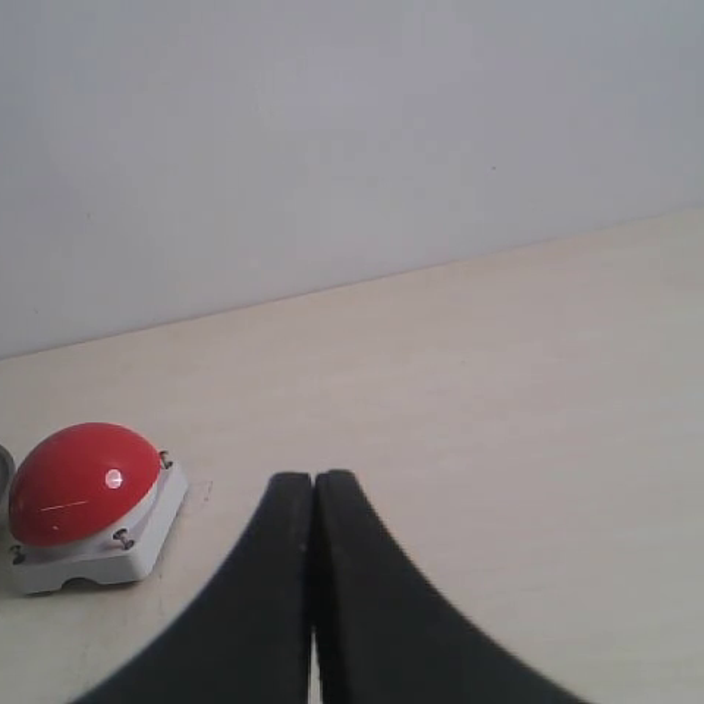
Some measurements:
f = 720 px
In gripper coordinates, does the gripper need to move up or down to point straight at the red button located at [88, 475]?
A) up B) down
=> B) down
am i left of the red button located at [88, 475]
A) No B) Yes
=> A) No
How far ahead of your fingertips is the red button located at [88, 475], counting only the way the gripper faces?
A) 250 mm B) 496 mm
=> A) 250 mm
